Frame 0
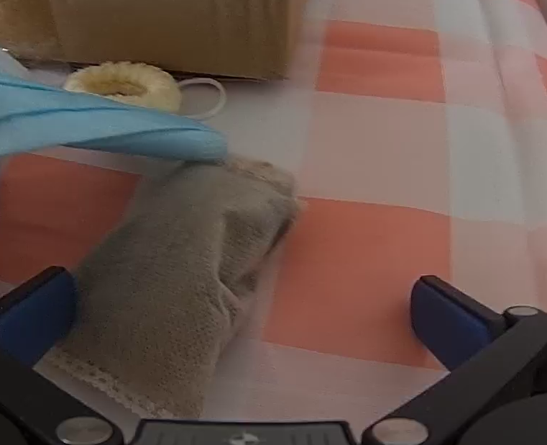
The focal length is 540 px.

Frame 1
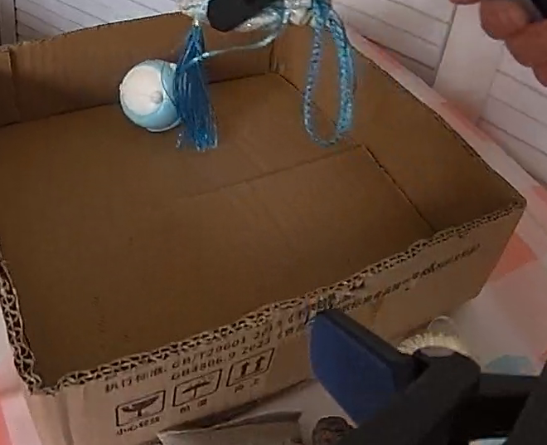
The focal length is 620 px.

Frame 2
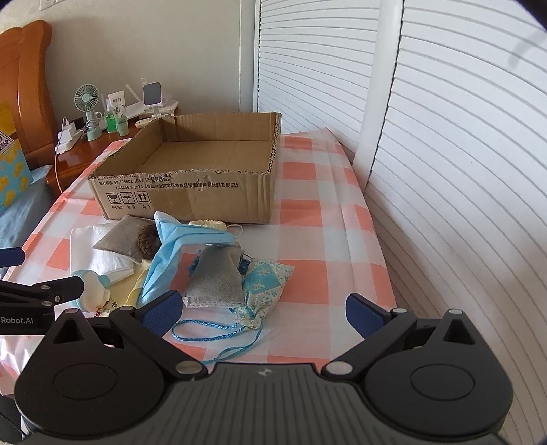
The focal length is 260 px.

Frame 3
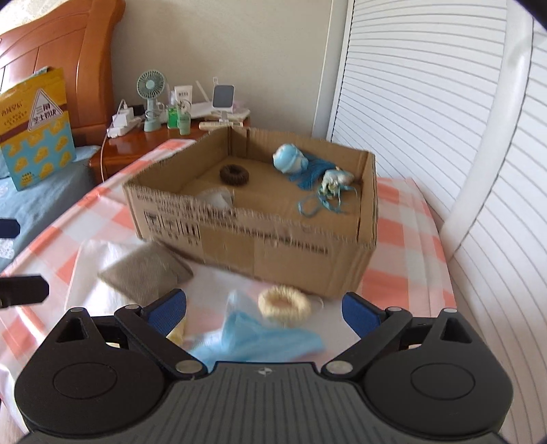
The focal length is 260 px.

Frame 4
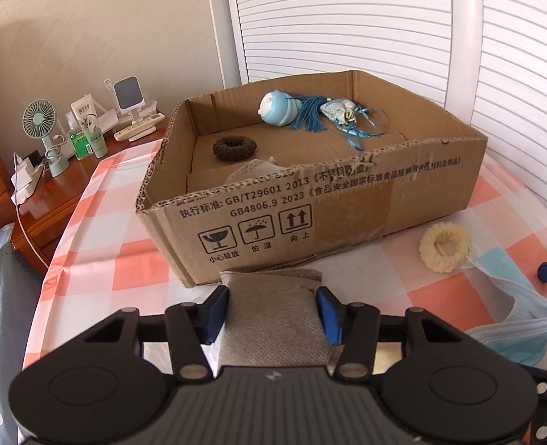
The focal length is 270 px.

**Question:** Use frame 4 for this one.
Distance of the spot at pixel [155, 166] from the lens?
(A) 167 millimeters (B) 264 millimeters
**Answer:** (A) 167 millimeters

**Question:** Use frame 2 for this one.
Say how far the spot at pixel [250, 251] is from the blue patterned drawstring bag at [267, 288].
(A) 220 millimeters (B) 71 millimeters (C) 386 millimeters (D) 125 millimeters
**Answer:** (B) 71 millimeters

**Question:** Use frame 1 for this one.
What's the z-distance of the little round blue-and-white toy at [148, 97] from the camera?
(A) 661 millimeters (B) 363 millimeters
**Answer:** (B) 363 millimeters

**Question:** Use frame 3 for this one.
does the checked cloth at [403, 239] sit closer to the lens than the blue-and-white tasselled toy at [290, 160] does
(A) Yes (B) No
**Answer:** (A) Yes

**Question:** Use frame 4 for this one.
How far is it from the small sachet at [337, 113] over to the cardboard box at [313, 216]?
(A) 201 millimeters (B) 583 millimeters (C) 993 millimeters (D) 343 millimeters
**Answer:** (A) 201 millimeters

